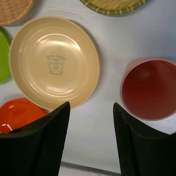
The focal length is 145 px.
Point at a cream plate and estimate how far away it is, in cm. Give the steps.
Pixel: (54, 62)
Edge pixels: (9, 65), (98, 59)
Size in the image = √((98 - 9)² + (65 - 59)²) = 89 px
Actual size ≈ 19.5 cm
Distance from the camera = focal length × actual size / size in the image = 145 × 19.5 / 89 = 31.8 cm
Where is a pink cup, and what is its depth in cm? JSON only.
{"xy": [155, 89], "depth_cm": 26.6}
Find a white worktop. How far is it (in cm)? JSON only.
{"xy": [91, 139], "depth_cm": 37.1}
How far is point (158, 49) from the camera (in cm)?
28.8
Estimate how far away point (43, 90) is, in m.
0.34
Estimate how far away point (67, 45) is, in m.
0.31
